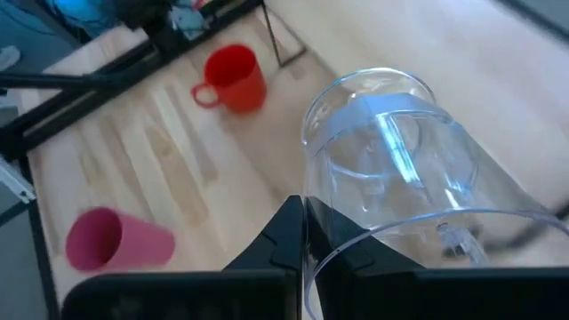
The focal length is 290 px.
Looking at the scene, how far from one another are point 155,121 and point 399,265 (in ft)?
1.832

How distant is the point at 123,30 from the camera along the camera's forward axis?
2.112 ft

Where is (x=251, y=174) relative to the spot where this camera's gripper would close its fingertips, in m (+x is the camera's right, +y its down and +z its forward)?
(-0.063, 0.005, 0.361)

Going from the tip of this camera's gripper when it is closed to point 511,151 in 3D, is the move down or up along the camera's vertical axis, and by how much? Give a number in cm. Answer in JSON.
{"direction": "up", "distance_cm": 2.6}

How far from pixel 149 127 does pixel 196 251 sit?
25.2 centimetres

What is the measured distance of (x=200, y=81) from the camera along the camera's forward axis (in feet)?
1.830

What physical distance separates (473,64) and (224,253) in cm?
39.9

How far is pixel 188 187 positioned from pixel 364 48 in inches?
13.36

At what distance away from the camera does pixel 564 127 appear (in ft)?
0.877

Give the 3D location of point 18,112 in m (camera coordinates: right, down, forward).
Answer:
(-0.548, -0.098, 0.591)

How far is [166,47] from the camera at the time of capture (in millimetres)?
565

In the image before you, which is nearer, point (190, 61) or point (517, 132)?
point (517, 132)

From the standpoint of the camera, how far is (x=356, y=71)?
330mm

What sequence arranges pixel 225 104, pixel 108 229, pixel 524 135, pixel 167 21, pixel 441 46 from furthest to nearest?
pixel 167 21
pixel 225 104
pixel 108 229
pixel 441 46
pixel 524 135

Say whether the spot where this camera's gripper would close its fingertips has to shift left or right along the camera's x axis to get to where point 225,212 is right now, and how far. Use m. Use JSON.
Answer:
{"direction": "left", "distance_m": 0.102}

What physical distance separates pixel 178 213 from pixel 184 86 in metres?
0.248

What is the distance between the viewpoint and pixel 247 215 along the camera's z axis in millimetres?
447

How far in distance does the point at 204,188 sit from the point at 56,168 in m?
0.313

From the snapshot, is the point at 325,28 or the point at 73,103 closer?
the point at 325,28

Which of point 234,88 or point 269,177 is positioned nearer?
point 234,88

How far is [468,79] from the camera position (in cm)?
30.1

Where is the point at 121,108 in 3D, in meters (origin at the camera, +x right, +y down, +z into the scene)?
(-0.321, -0.101, 0.569)

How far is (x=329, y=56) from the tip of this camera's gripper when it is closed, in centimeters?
27.8

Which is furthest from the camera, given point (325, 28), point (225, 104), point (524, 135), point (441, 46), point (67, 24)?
point (67, 24)

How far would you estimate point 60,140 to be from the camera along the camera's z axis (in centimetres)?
56.9

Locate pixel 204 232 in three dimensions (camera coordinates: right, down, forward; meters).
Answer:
(-0.122, 0.113, 0.450)

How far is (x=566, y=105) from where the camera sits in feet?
0.900
